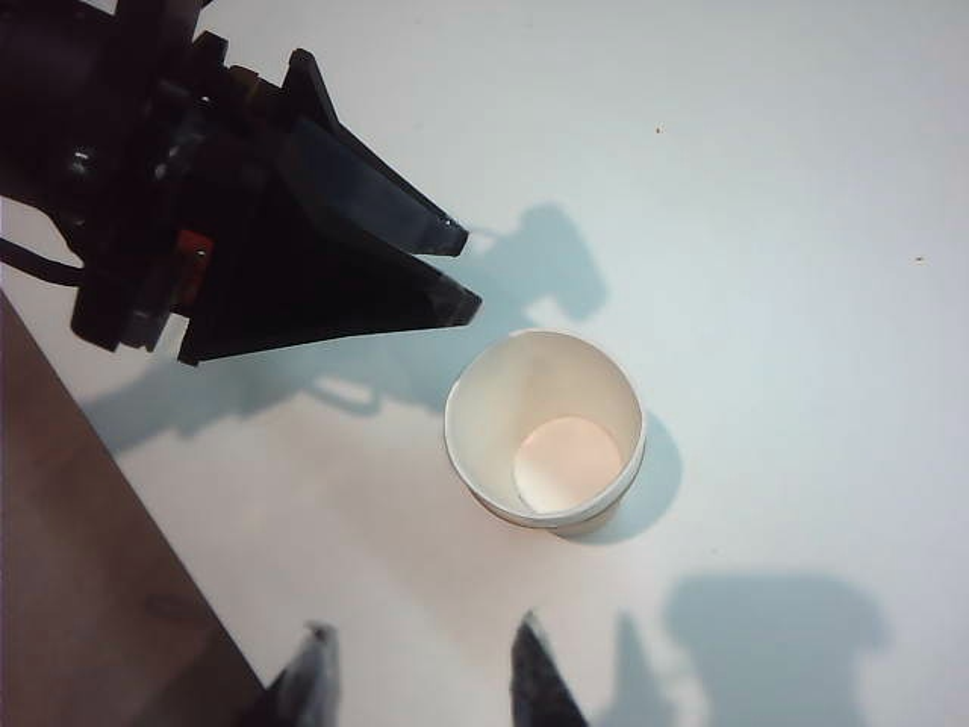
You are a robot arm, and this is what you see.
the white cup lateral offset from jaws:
1.2 inches right.
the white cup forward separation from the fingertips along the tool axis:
9.1 inches.
